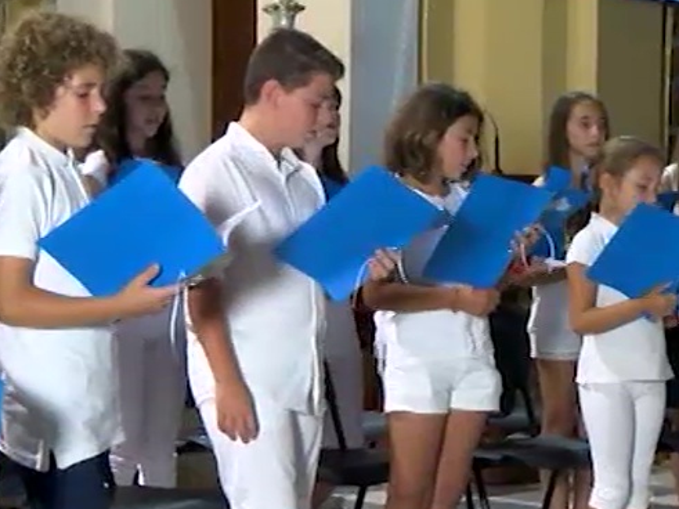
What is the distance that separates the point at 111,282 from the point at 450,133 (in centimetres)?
112

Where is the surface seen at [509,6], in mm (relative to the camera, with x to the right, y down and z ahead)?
(623, -912, 6561)

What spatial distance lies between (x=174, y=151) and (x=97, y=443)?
1.42 meters

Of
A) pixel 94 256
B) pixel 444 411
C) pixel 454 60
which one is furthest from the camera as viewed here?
pixel 454 60

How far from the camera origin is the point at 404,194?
2.80m

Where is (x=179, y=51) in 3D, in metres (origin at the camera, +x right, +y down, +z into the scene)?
(-0.73, -0.92, 8.02)

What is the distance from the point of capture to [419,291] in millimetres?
3486

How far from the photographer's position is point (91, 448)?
2.65m

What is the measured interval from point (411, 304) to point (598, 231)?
640 millimetres

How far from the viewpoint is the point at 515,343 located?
4.54m

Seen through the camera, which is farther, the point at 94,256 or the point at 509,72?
the point at 509,72

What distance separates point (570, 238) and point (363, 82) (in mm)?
2007

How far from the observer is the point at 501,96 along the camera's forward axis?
21.5 ft

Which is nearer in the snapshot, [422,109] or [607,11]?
[422,109]

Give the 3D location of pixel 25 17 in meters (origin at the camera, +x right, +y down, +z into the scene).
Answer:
(-0.50, -0.38, 2.79)

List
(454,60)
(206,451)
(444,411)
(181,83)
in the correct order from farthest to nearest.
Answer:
(181,83) → (454,60) → (206,451) → (444,411)

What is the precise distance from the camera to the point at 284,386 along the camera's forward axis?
287cm

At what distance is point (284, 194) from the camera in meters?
2.97

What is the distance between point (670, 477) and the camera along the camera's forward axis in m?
5.71

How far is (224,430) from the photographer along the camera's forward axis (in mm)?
2827

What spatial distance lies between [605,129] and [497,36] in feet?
5.90

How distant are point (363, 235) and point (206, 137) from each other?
5.12 meters

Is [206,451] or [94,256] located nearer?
[94,256]
